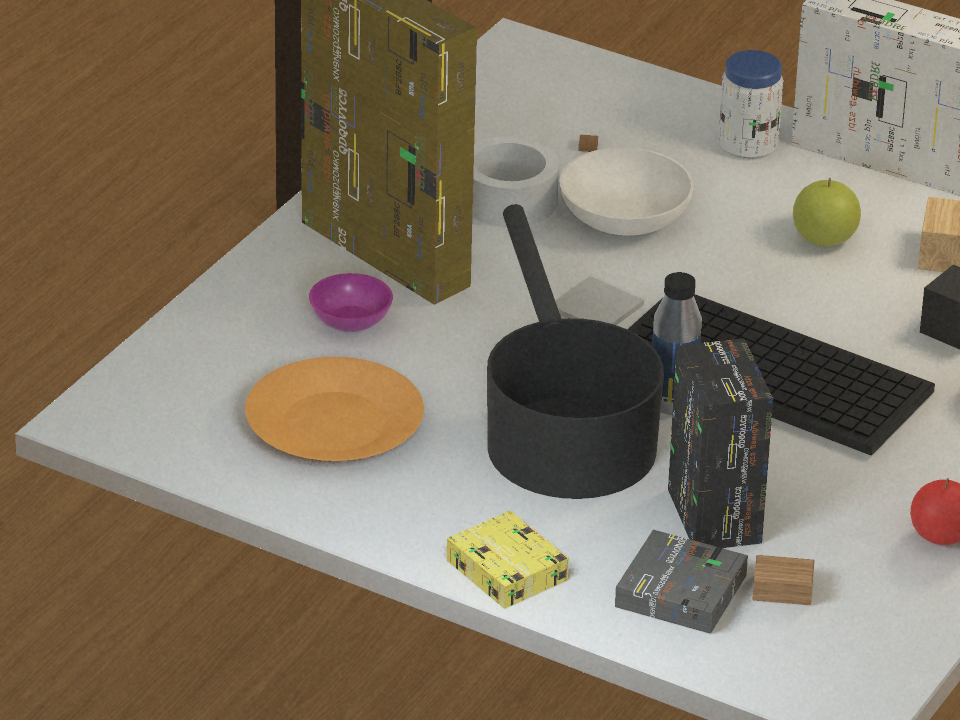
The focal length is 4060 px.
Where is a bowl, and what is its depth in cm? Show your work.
Position in the image: (626, 190)
Endpoints: (561, 191), (692, 191)
Apparent size = 692 - 561 = 131 px
Physical size: about 13.8 cm
Distance = focal length * physical size / apparent size = 4060 * 13.8 / 131 = 427.7 cm
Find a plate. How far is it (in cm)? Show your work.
Position in the image: (334, 408)
Endpoints: (245, 409), (423, 409)
Apparent size = 423 - 245 = 178 px
Physical size: about 17.4 cm
Distance = focal length * physical size / apparent size = 4060 * 17.4 / 178 = 396.9 cm
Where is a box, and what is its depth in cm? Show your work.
Position in the image: (681, 581)
Endpoints: (629, 566), (733, 595)
Apparent size = sqrt((733 - 629)^2 + (595 - 566)^2) = 108 px
Physical size: about 10.0 cm
Distance = focal length * physical size / apparent size = 4060 * 10.0 / 108 = 375.9 cm
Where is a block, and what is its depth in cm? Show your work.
Position in the image: (783, 580)
Endpoints: (754, 577), (812, 582)
Apparent size = sqrt((812 - 754)^2 + (582 - 577)^2) = 58 px
Physical size: about 5.3 cm
Distance = focal length * physical size / apparent size = 4060 * 5.3 / 58 = 371.0 cm
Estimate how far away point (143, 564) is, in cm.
522.8
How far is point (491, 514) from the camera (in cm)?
386.2
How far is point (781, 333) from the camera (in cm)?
409.3
